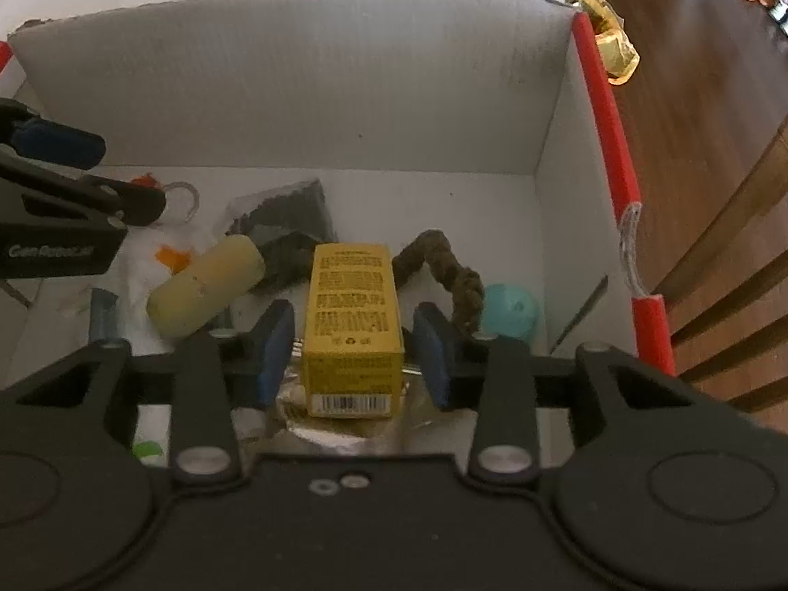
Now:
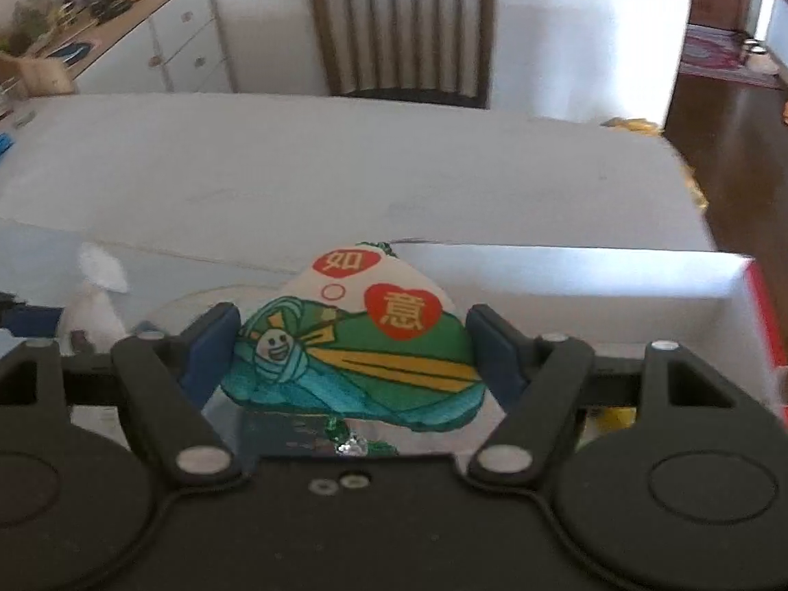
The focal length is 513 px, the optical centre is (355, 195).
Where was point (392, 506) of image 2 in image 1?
on the gripper
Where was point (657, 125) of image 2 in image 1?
out of view
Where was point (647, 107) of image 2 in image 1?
out of view
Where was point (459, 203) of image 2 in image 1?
hidden
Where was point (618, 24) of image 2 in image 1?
out of view
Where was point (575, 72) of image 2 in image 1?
out of view
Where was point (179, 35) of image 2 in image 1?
out of view
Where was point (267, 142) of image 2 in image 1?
out of view
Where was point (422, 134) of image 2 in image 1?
out of view
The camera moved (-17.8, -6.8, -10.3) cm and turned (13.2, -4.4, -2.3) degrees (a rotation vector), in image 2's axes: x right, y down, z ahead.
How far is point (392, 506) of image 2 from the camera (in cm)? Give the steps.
Same point in image 1: it moves with the camera, so can't triangulate
Estimated depth ≈ 5.0 cm
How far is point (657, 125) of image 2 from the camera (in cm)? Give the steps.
Same point in image 1: out of view, so can't triangulate
Estimated depth ≈ 128.1 cm
